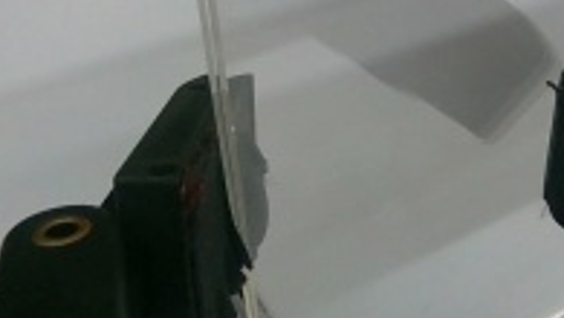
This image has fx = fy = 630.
Please report the distance between the lens and the point at (316,281). No need to be exact. Answer: It's roughly 193 millimeters from the lens.
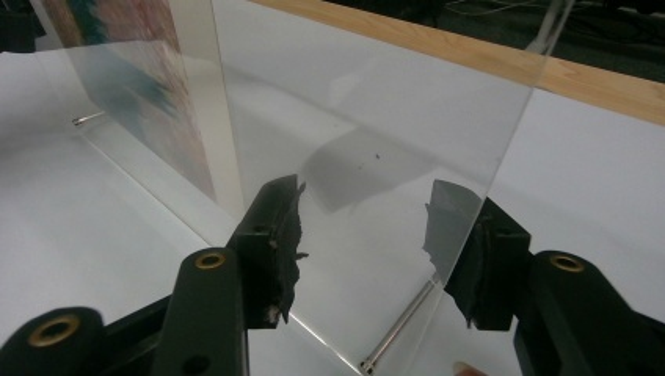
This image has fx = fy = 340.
Please report the distance between the lens and the point at (43,295). No need to be exact. Answer: It's roughly 205 millimeters from the lens.
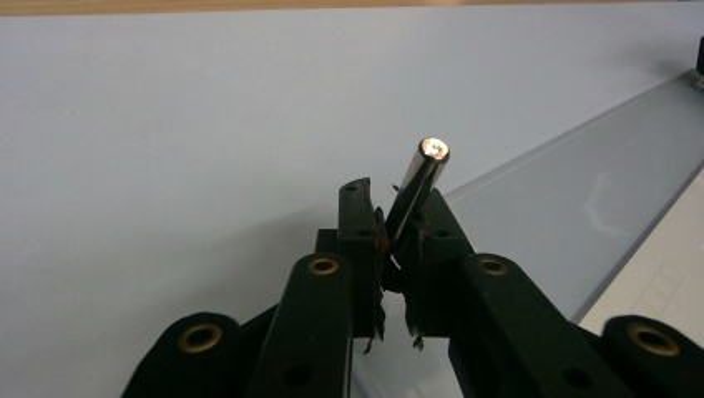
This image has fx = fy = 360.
Please report the distance between the lens and the point at (229,236). No need to be exact. Answer: It's roughly 124 millimeters from the lens.
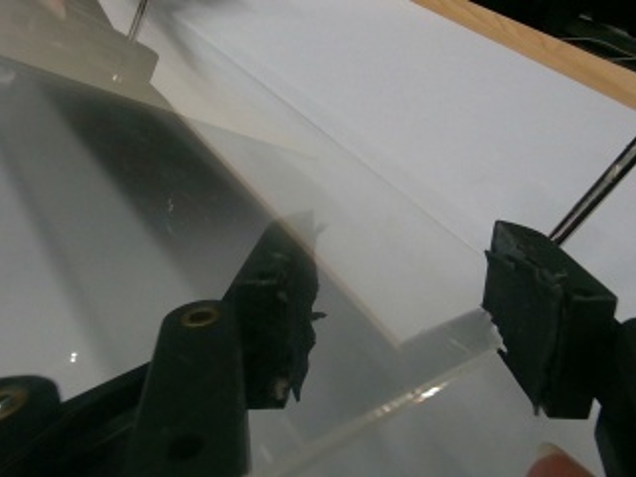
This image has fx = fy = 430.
Please report the distance between the lens and the point at (344,309). No need to be exact. Answer: It's roughly 158 millimeters from the lens.
